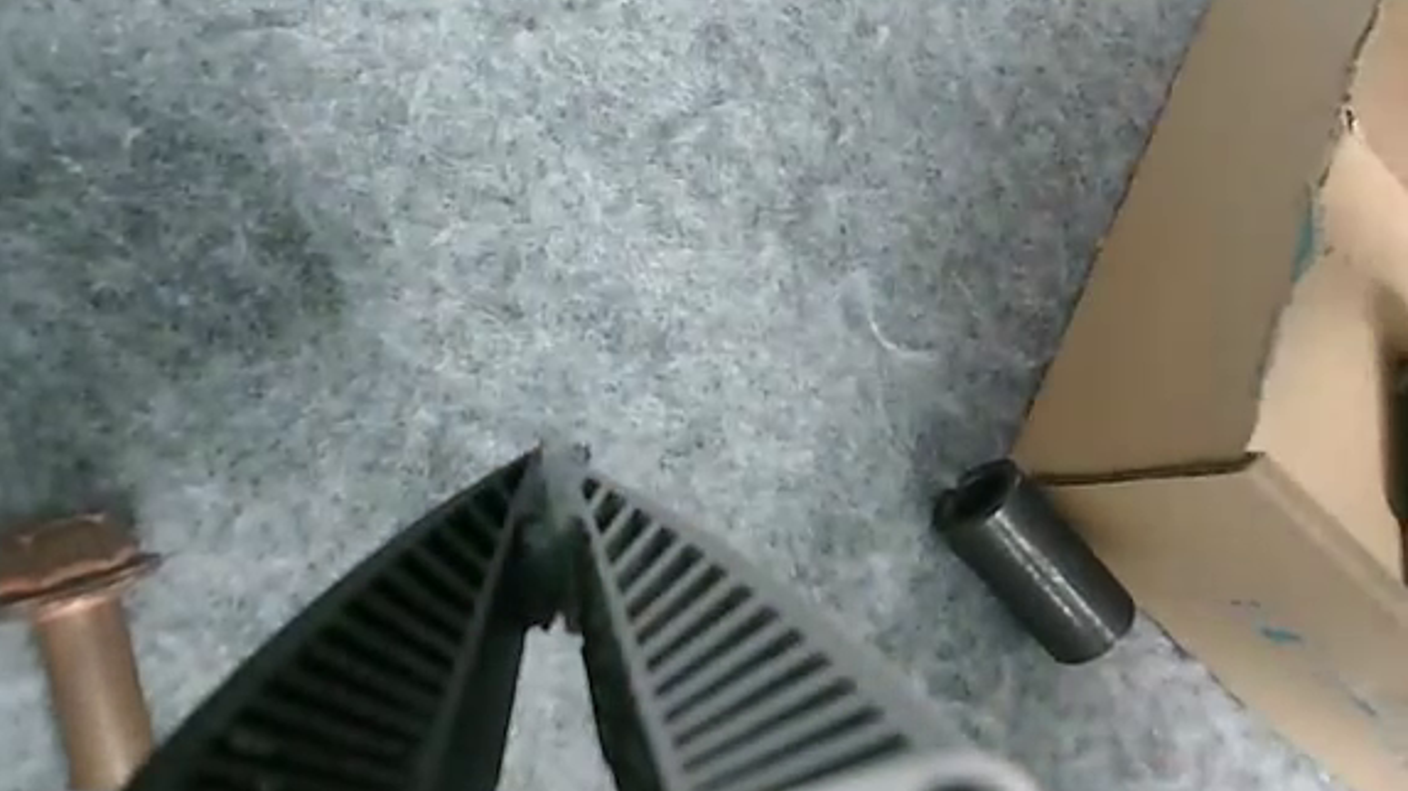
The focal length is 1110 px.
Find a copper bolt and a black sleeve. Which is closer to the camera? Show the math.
Copper bolt: at (84, 647), depth ≈ 12.8 cm
Black sleeve: at (1033, 563), depth ≈ 18.8 cm
Comparison: 12.8 < 18.8
Answer: copper bolt
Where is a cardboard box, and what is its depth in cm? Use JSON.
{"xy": [1212, 323], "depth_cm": 18.6}
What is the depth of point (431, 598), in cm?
10.5
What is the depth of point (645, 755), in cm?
8.9
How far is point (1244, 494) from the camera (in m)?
0.167
